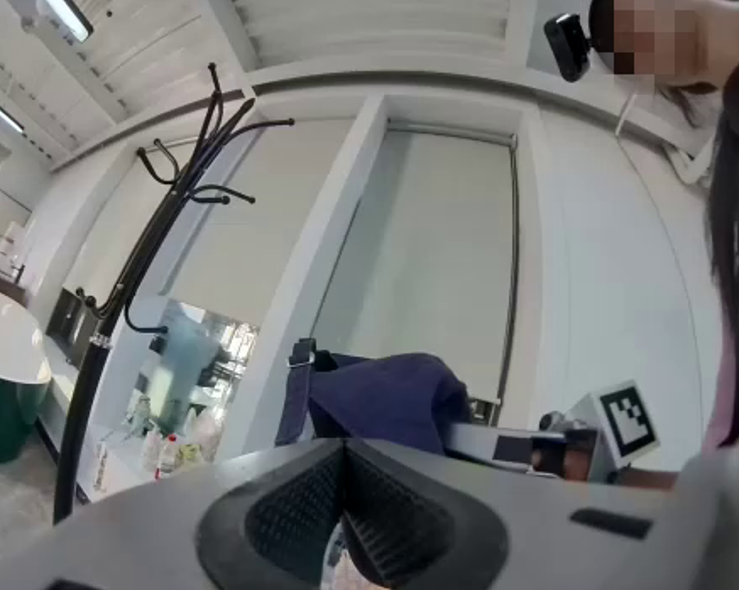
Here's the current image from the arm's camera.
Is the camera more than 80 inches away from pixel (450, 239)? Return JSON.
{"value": false}
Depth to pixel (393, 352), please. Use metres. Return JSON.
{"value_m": 0.947}
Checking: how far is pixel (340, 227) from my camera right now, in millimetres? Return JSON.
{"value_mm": 1088}
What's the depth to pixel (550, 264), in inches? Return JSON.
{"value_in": 31.5}
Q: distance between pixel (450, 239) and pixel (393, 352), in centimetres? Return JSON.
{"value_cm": 56.5}
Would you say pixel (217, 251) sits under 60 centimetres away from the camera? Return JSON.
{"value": false}
